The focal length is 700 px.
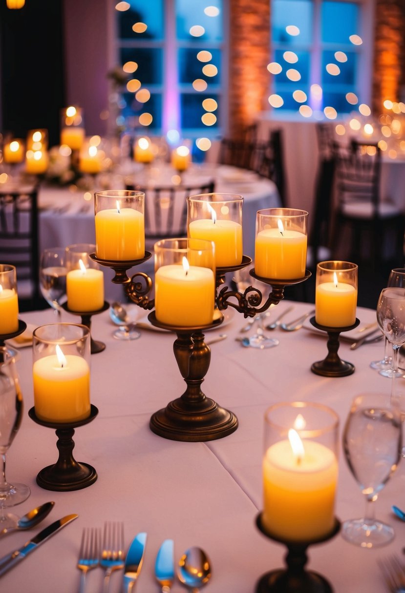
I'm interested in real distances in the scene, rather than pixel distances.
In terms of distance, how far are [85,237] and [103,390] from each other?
6.19 ft

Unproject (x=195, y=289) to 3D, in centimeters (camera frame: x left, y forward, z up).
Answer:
(1, 106, 1)

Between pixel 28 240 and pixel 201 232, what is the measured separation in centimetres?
276

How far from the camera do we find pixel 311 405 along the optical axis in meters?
0.82

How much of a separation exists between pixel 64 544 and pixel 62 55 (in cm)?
706

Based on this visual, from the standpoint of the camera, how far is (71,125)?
4055mm

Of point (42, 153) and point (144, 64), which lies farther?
point (144, 64)

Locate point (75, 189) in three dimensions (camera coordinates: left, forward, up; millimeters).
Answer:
(677, 3736, 571)

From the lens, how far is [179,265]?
3.64 ft

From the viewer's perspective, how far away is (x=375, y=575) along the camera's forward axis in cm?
86

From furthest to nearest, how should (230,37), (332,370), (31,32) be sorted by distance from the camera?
(230,37)
(31,32)
(332,370)

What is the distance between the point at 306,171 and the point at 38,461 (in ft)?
21.0

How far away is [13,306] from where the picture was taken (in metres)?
1.34

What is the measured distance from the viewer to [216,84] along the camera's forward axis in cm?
848

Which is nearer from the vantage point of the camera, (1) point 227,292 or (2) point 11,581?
(2) point 11,581

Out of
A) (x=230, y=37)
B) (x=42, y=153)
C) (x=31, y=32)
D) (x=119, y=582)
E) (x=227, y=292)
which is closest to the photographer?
(x=119, y=582)

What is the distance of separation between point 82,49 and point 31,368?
6.64 meters

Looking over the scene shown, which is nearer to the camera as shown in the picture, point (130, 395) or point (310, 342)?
point (130, 395)

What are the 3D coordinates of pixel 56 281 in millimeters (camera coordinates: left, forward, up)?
(361, 1733, 38)

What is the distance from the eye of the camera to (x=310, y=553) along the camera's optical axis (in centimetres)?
91

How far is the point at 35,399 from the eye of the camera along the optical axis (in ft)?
3.39

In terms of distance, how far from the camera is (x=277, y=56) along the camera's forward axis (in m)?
8.66

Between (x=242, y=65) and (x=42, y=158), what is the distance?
16.7 ft
